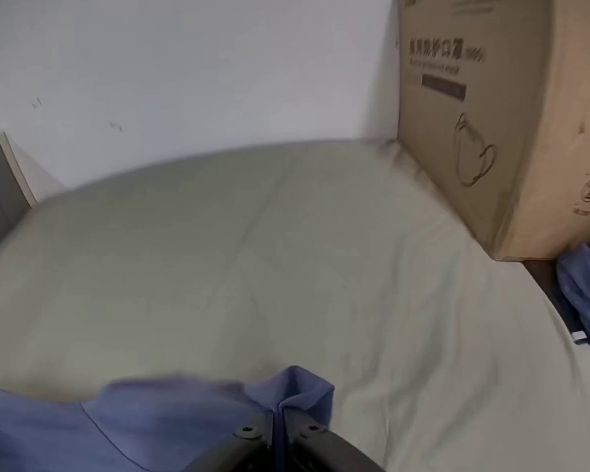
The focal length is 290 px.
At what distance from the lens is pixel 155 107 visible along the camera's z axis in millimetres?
816

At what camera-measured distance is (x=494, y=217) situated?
37.4 centimetres

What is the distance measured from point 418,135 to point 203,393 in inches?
28.76

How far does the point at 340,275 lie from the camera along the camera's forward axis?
0.36 metres

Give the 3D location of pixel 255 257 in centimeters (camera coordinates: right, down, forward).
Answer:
(-5.6, 3.1, 40.6)

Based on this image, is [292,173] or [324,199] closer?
[324,199]

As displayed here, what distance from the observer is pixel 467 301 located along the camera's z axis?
30.9 centimetres

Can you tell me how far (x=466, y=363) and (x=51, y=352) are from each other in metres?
0.53

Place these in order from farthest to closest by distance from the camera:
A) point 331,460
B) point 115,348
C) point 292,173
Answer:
point 292,173 > point 115,348 > point 331,460

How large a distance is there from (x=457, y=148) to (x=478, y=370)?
16.23 inches

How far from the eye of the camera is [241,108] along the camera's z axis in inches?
32.89

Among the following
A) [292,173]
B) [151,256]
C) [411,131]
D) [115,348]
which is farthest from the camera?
[411,131]

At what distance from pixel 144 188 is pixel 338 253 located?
58.4 cm

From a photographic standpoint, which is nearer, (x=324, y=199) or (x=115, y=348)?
(x=115, y=348)

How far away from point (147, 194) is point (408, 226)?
0.61 metres

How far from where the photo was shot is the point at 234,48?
28.63 inches

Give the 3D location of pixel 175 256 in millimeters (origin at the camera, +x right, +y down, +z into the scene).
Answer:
(-191, 28, 431)

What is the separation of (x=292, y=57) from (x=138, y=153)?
0.60 m

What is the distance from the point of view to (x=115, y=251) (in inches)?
18.41

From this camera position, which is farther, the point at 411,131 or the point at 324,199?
the point at 411,131

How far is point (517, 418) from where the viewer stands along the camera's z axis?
18.1cm

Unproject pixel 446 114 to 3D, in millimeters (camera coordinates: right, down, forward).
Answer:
(303, -259, 505)

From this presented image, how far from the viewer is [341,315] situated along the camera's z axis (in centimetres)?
30.9
